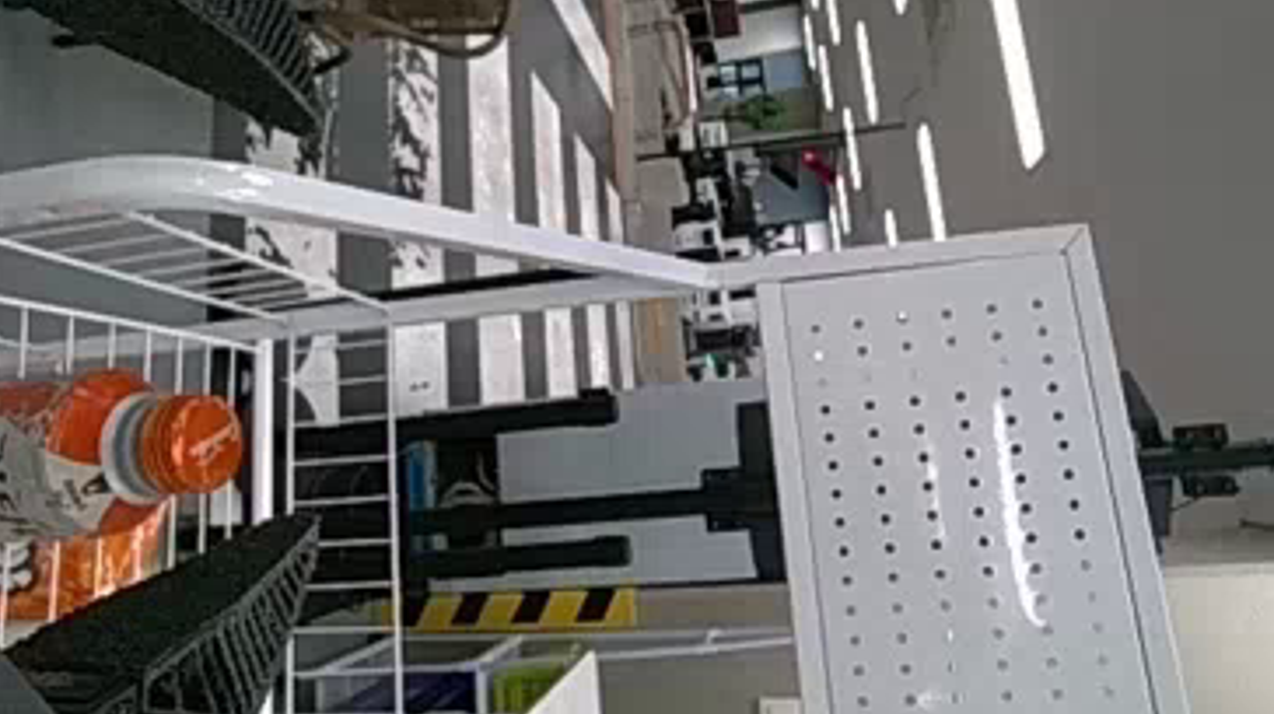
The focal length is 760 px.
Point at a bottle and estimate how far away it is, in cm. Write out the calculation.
Pixel: (103, 446)
Edge pixels: (101, 373), (116, 530)
Size in the image = √((116 - 101)² + (530 - 373)²) = 158 px
Actual size ≈ 6.0 cm
Distance from the camera = focal length × actual size / size in the image = 760 × 6.0 / 158 = 28.9 cm
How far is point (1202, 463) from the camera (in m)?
1.174
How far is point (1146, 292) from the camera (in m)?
2.959
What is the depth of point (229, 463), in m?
0.294
